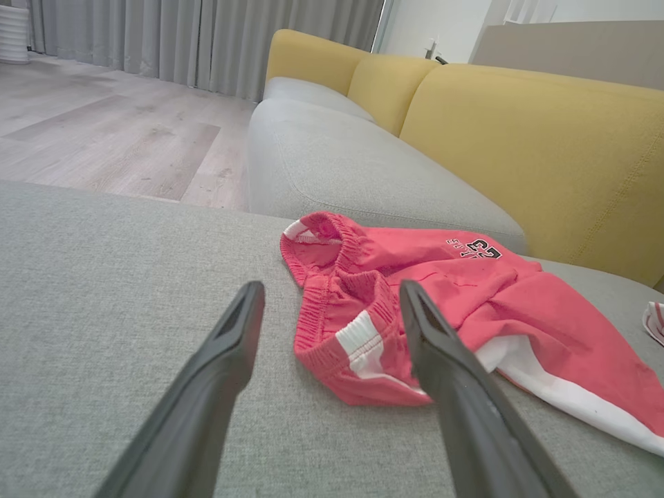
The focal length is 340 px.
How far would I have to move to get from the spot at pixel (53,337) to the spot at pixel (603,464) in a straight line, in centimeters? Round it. Around 32 centimeters, point to point.
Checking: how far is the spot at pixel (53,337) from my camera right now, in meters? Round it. I'd estimate 0.17 meters.
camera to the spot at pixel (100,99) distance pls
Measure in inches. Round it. Maybe 79 inches.
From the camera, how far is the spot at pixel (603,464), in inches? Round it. Close to 7 inches.
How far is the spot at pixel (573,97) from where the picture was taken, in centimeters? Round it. That's 78 centimeters.
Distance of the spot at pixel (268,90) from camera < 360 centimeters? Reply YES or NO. YES.
